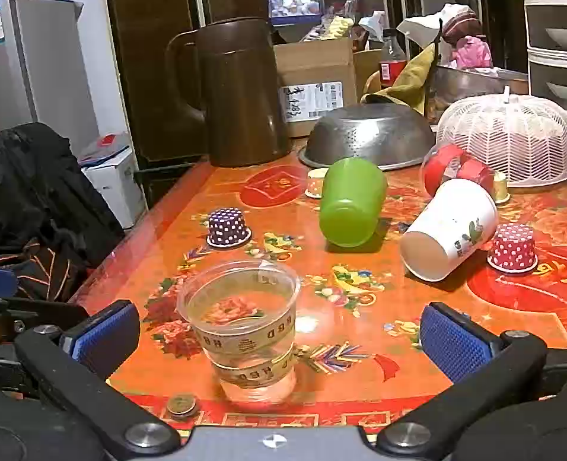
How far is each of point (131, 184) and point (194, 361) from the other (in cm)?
120.9

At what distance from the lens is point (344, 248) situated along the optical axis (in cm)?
44.4

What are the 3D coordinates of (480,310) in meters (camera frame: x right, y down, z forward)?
(0.155, 0.064, 0.321)

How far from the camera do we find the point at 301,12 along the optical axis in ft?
3.719

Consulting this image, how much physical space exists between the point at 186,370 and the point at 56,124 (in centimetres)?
145.3

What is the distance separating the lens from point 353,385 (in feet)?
0.908

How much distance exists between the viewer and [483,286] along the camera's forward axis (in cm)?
34.7

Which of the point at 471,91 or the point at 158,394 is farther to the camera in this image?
the point at 471,91

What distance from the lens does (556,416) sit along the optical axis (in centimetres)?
5.5

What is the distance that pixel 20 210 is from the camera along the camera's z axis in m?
1.067

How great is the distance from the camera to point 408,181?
0.588 m

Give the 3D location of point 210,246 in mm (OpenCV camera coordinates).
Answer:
(-82, 18, 492)

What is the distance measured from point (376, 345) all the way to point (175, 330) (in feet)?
0.541

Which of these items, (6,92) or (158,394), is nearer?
(158,394)

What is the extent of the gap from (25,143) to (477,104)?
1.145 m

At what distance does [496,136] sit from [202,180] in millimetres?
454

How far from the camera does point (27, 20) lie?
123.8 centimetres

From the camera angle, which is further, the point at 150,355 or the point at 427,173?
the point at 427,173

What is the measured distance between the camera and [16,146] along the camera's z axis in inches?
42.63

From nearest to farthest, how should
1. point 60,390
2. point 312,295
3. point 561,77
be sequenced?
1. point 60,390
2. point 312,295
3. point 561,77

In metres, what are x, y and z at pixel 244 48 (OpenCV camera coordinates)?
(-0.065, -0.302, 0.691)

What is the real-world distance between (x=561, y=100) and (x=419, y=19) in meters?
0.347

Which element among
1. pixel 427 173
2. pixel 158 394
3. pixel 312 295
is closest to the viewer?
pixel 158 394
